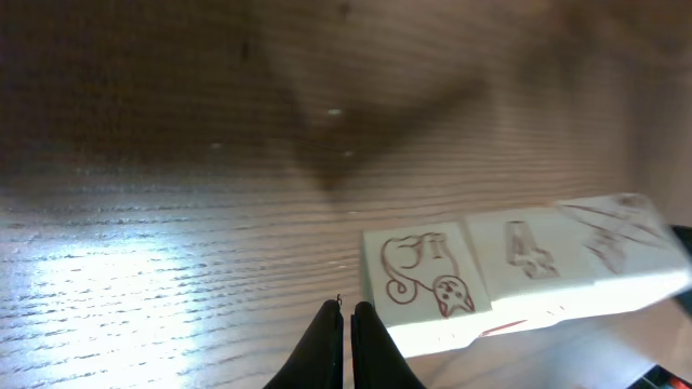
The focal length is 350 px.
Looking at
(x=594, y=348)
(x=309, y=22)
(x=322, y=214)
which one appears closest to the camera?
(x=309, y=22)

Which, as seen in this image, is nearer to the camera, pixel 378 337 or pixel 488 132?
pixel 378 337

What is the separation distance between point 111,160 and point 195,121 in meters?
0.025

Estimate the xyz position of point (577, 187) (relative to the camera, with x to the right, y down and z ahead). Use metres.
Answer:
(0.168, -0.006, 0.256)

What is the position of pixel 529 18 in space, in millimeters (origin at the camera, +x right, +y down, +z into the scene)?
(89, -87, 172)

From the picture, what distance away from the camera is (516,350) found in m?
0.290

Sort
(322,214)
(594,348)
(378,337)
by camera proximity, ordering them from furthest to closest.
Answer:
(594,348), (322,214), (378,337)

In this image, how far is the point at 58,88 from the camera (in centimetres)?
8.8

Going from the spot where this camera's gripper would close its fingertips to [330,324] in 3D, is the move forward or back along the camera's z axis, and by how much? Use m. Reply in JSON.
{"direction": "back", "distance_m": 0.018}

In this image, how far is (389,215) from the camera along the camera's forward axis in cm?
16.4

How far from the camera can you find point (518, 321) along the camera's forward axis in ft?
0.333

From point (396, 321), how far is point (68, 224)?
0.310 feet

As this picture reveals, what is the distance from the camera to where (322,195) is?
0.140 metres

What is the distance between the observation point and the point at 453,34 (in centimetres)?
15.0

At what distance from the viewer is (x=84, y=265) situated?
0.340ft

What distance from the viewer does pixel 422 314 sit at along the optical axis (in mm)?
88

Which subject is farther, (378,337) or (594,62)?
(594,62)

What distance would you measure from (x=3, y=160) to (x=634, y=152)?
384 millimetres

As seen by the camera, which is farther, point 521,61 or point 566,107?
point 566,107

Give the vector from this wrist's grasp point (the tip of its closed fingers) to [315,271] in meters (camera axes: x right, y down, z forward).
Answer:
(-0.013, -0.001, 0.056)

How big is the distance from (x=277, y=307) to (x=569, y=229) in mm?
111

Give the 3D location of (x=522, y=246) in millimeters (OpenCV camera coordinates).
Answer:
(52, 16, 105)

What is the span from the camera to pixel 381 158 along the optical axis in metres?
0.150

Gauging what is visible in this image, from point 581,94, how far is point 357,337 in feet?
0.738

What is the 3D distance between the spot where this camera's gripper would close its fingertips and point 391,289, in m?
0.016

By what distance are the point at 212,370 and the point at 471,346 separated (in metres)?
0.181

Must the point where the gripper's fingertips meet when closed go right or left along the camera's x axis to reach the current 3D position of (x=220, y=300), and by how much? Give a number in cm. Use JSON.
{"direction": "left", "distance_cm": 4.7}
